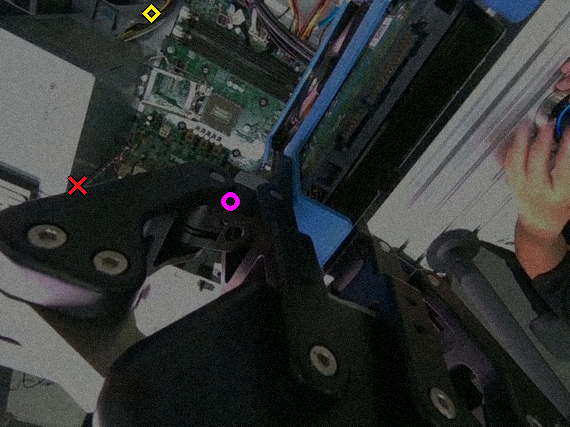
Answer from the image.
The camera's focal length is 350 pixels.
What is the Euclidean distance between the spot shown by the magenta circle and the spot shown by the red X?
approximately 306 mm
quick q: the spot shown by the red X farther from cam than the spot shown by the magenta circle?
yes
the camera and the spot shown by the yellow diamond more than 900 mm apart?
no
